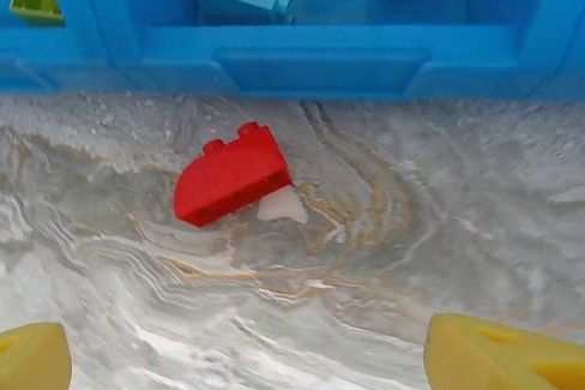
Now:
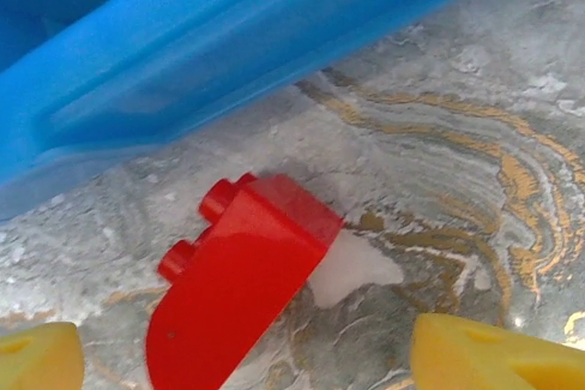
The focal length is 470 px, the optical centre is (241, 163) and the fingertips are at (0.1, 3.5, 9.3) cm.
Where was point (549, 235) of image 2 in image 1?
[379, 230]
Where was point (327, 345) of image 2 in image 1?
[252, 238]
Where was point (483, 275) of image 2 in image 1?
[343, 236]
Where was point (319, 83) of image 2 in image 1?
[314, 115]
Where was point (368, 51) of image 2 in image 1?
[343, 111]
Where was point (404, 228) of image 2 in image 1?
[318, 198]
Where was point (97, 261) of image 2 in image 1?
[153, 144]
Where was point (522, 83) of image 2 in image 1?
[400, 159]
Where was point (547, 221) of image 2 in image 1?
[381, 223]
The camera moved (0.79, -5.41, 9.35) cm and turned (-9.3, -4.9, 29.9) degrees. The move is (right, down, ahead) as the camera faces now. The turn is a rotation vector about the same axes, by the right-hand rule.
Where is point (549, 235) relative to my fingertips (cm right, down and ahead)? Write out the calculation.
Same point in image 1: (379, 230)
Lens distortion: small
With the camera's turn undone = (379, 230) rotated by (9.3, 4.9, -29.9) degrees = (419, 67)
Disparity in y = 67 - 235 = -168 px
Pixels from centre = 67 - 163 = -96 px
Depth = (focal length * move down - pixels from centre * move ahead) / disparity = (470 * (-5.41) - (-96) * 9.35) / (-168) = (-2542.7 - (-897.6)) / (-168) = -1645.1 / (-168) = 9.8 cm
Right of the camera = (x - centre x) * depth / focal length = (549 - 241) * 9.8 / 470 = 6.4 cm
Down from the camera = (y - centre y) * depth / focal length = (235 - 163) * 9.8 / 470 = 1.5 cm
From the fingertips = (right, down, depth) - fingertips = (6.4, 1.5, 9.8) - (0.1, 3.5, 9.3) = (6.3, -2.0, 0.5) cm
Is that point where the fingertips would close? no
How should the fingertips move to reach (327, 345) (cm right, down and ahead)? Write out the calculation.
Same point in image 1: (252, 238)
Lens distortion: small
With the camera's turn undone = (252, 238) rotated by (9.3, 4.9, -29.9) degrees = (307, 139)
Disparity in y = 139 - 345 = -206 px
Pixels from centre = 139 - 163 = -24 px
Depth = (focal length * move down - pixels from centre * move ahead) / disparity = (470 * (-5.41) - (-24) * 9.35) / (-206) = (-2542.7 - (-224.4)) / (-206) = -2318.3 / (-206) = 11.3 cm
Right of the camera = (x - centre x) * depth / focal length = (327 - 241) * 11.3 / 470 = 2.1 cm
Down from the camera = (y - centre y) * depth / focal length = (345 - 163) * 11.3 / 470 = 4.4 cm
From the fingertips = (right, down, depth) - fingertips = (2.1, 4.4, 11.3) - (0.1, 3.5, 9.3) = (2.0, 0.9, 2.0) cm
Is that point where the fingertips would close? maybe
